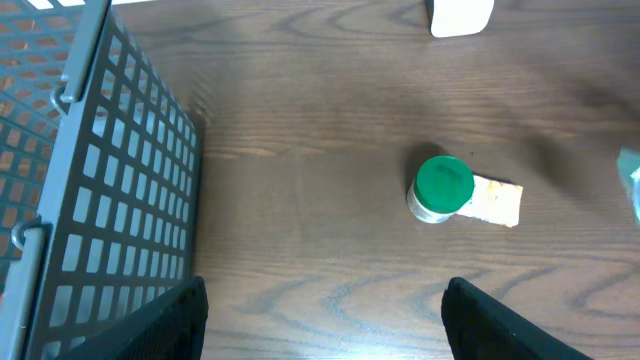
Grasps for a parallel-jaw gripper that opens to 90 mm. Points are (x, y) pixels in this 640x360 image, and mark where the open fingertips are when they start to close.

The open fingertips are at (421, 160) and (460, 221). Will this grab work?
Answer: Yes

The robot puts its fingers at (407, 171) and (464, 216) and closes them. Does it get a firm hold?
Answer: Yes

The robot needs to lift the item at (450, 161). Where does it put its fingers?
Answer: [[412, 166], [468, 212]]

